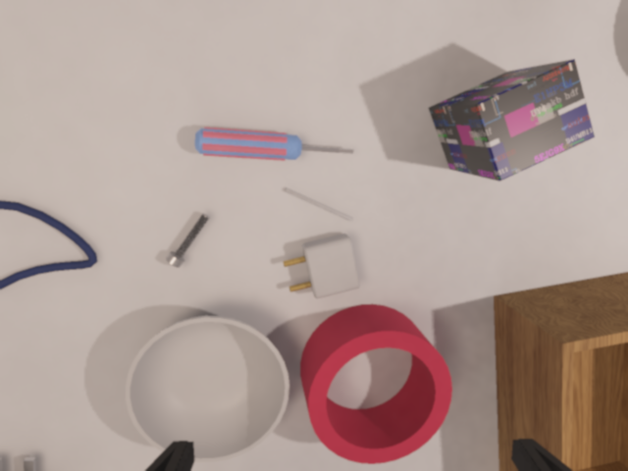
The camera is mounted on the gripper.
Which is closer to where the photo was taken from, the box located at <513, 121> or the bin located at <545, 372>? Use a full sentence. Between the box located at <513, 121> and the bin located at <545, 372>, the lens is nearest to the box.
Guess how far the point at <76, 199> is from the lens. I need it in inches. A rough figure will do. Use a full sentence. The point at <76, 199> lies at roughly 12 inches from the camera.
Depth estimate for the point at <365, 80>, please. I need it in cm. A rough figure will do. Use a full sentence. The range from the camera to the point at <365, 80> is 32 centimeters.
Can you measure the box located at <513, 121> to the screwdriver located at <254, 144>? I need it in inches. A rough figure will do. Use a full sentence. The distance separating the box located at <513, 121> and the screwdriver located at <254, 144> is roughly 6 inches.
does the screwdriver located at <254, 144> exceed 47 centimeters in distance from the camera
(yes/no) No.
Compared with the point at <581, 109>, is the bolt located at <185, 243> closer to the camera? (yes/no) No.
